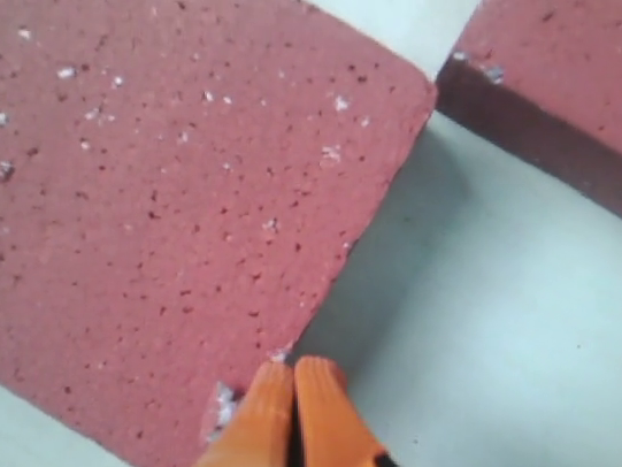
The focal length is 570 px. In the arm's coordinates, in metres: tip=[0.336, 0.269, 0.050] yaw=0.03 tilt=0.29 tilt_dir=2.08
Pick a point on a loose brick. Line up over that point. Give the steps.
Loose brick: at (141, 207)
Spot straight below the gripper: (322, 330)
Gap right in the picture ~ -0.042 m
Gap up in the picture ~ 0.040 m
Picture right, in the arm's axes = (cos(yaw), sin(yaw)) = (cos(0.03), sin(0.03)) = (1.000, 0.030)
Picture up, in the arm's axes = (-sin(yaw), cos(yaw)) = (-0.030, 1.000)
Move = gap right * picture right + gap up * picture up = -0.042 * (1.000, 0.030) + 0.040 * (-0.030, 1.000) = (-0.043, 0.039) m
Goal = tip + move = (0.336, 0.269) + (-0.043, 0.039) = (0.293, 0.308) m
Distance to move = sqrt((-0.043)**2 + 0.039**2) = 0.058 m
Lined up before moving (within 0.02 m)? 0.058 >= 0.02, so no
